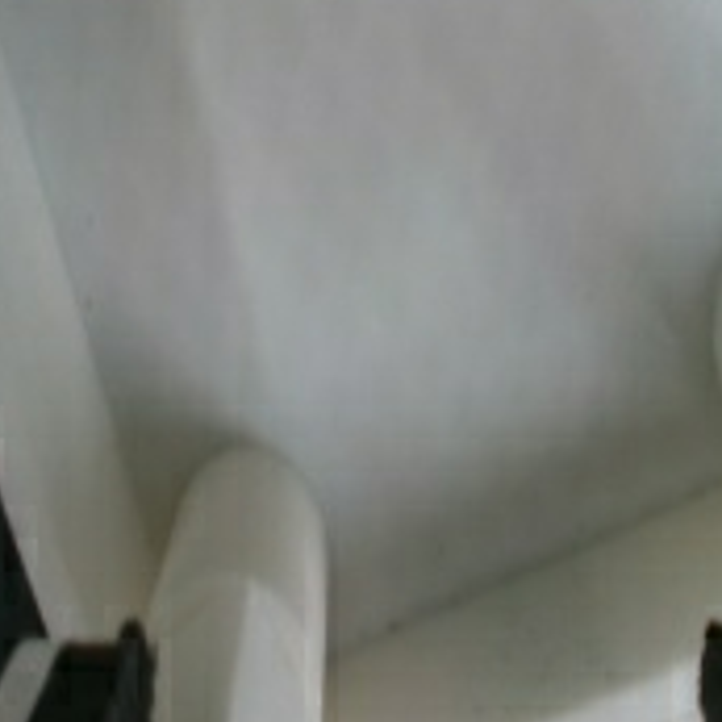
<question>What is the depth value of pixel (356,315)? Answer in centimeters. Answer in JSON.</question>
<answer>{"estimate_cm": 13}</answer>
<question>From the camera, how far is pixel (461,260)? Answer in centimeters. Answer in JSON.</question>
<answer>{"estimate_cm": 13}</answer>
<question>quick q: pixel (674,164) under 18 cm from the cam? Answer in JSON.</question>
<answer>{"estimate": true}</answer>
<question>In this picture, how far from the camera is pixel (619,106)? Answer in centimeters. Answer in JSON.</question>
<answer>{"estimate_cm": 12}</answer>
<question>How far is pixel (77,511) from me, looking through this camera? Answer in centimeters. Answer in JSON.</question>
<answer>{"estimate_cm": 12}</answer>
